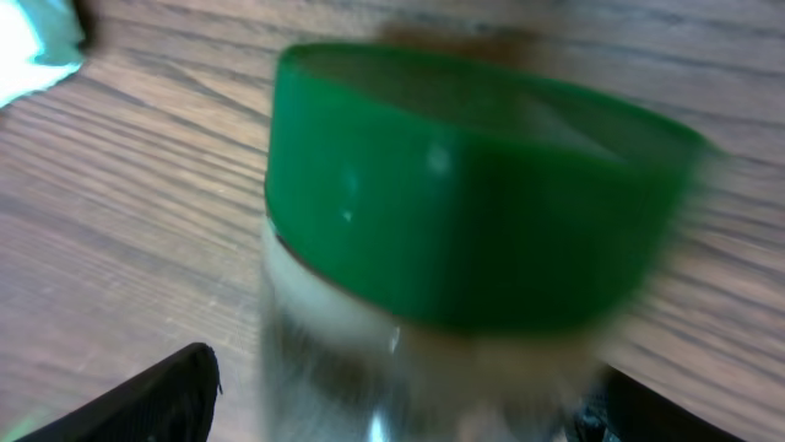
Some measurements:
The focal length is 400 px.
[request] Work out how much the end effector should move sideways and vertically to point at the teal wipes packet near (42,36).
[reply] 8.7 centimetres to the left, 7.2 centimetres up.
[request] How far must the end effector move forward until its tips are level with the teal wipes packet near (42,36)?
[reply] 3.6 centimetres.
